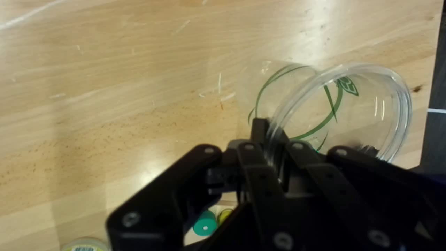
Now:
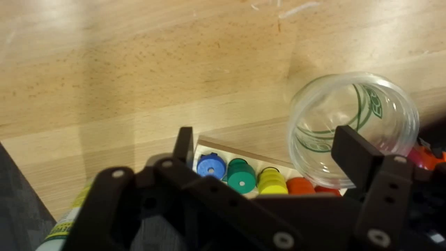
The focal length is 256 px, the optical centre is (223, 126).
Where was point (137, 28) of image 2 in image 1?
[104, 118]
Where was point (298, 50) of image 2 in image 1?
[237, 121]
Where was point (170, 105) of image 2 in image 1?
[138, 174]
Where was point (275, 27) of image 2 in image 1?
[218, 107]
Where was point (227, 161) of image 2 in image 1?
hidden
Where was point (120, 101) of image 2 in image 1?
[91, 176]
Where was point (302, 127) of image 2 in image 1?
hidden
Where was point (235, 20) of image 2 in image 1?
[187, 105]
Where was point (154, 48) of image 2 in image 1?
[120, 131]
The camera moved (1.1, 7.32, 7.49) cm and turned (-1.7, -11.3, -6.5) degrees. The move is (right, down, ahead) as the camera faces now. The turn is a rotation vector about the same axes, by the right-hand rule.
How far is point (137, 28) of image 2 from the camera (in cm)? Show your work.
Same point in image 1: (104, 118)
Lens distortion: small
Corrected for the turn = (104, 118) rotated by (1.7, 11.3, 6.5) degrees = (163, 101)
Disparity in y = 101 - 28 = 73 px
Pixels from centre = 101 - 126 = -25 px
Depth = (focal length * move down - pixels from centre * move ahead) / disparity = (256 * 7.32 - (-25) * 7.49) / 73 = (1873.92 - (-187.25)) / 73 = 2061.17 / 73 = 28.2 cm
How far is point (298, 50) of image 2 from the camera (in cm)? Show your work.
Same point in image 1: (237, 121)
Lens distortion: small
Corrected for the turn = (237, 121) rotated by (1.7, 11.3, 6.5) degrees = (290, 118)
Disparity in y = 118 - 50 = 68 px
Pixels from centre = 118 - 126 = -8 px
Depth = (focal length * move down - pixels from centre * move ahead) / disparity = (256 * 7.32 - (-8) * 7.49) / 68 = (1873.92 - (-59.92)) / 68 = 1933.84 / 68 = 28.4 cm
